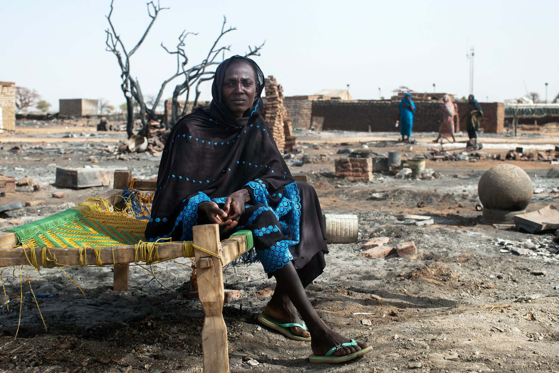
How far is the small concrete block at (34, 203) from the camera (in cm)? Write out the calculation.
Edge pixels: (24, 204), (44, 202)
Actual size ≈ 28.6 cm
Size in pixels = √((44 − 24)² + (204 − 202)²) = 20 px
Focal length ≈ 440 px
Depth = focal length × actual size ÷ size in pixels = 440 × 28.6 ÷ 20 = 629.2 cm
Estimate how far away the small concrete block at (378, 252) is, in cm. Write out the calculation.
Edge pixels: (361, 253), (395, 250)
Actual size ≈ 33.3 cm
Size in pixels = √((395 − 361)² + (253 − 250)²) = 34 px
Depth = focal length × actual size ÷ size in pixels = 440 × 33.3 ÷ 34 = 430.9 cm
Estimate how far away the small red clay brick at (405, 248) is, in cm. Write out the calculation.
Edge pixels: (396, 250), (415, 247)
Actual size ≈ 18.3 cm
Size in pixels = √((415 − 396)² + (250 − 247)²) = 19 px
Depth = focal length × actual size ÷ size in pixels = 440 × 18.3 ÷ 19 = 423.8 cm
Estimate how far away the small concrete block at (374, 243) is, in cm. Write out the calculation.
Edge pixels: (362, 245), (389, 239)
Actual size ≈ 27.9 cm
Size in pixels = √((389 − 362)² + (245 − 239)²) = 28 px
Depth = focal length × actual size ÷ size in pixels = 440 × 27.9 ÷ 28 = 438.4 cm
